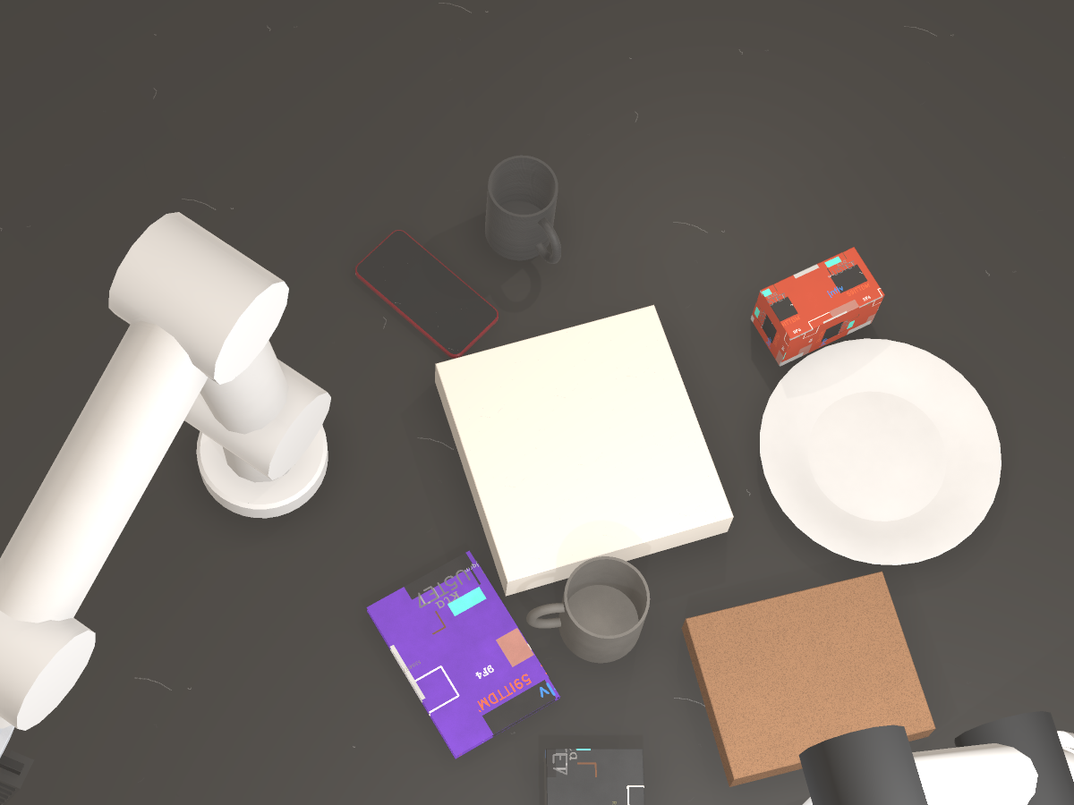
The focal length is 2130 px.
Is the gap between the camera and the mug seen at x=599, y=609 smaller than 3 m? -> Yes
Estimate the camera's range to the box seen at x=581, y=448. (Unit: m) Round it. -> 2.3 m
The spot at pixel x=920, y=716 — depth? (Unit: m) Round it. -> 2.2 m
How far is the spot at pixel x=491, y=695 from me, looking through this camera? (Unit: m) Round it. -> 2.2 m
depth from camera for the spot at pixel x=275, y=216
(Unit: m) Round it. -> 2.4 m
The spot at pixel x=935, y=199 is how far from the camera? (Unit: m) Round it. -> 2.4 m
